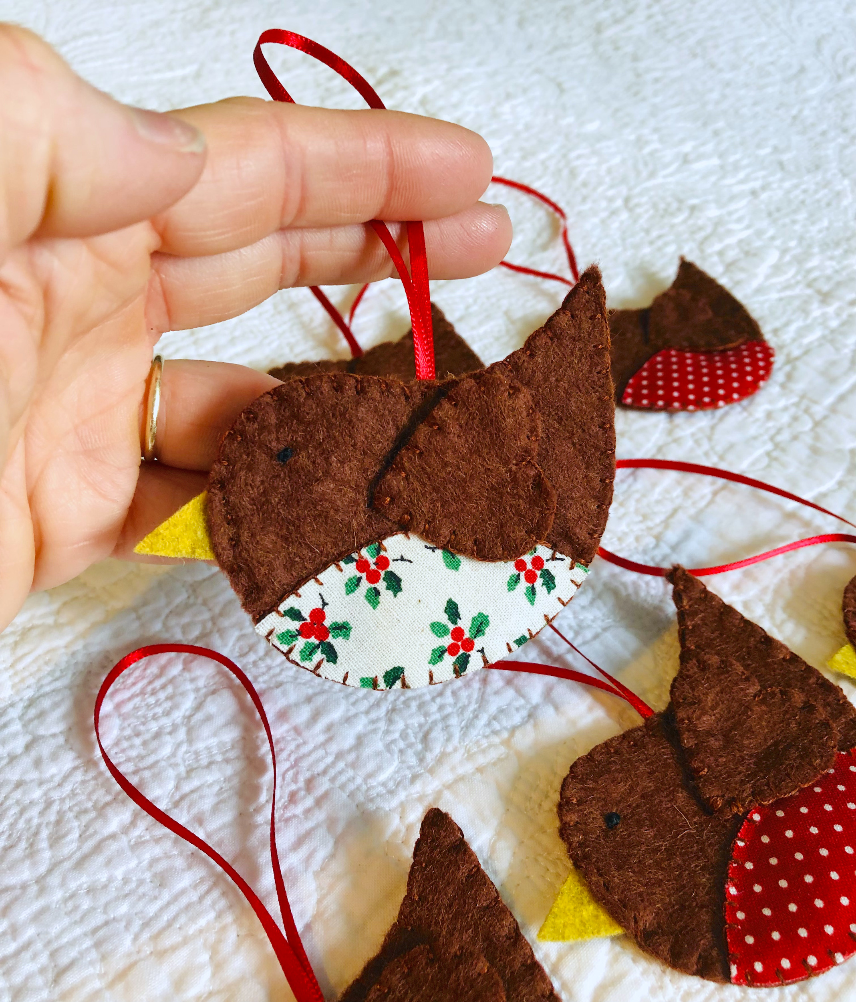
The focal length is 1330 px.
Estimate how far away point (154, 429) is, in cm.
28.6
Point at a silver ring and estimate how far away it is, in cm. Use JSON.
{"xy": [152, 408], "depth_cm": 28.5}
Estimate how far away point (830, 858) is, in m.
0.26
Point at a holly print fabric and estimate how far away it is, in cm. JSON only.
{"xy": [417, 614], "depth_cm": 26.3}
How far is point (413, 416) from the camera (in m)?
0.26
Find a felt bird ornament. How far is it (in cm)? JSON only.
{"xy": [413, 504], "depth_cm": 25.9}
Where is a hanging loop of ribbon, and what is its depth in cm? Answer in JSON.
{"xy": [379, 227], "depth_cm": 29.9}
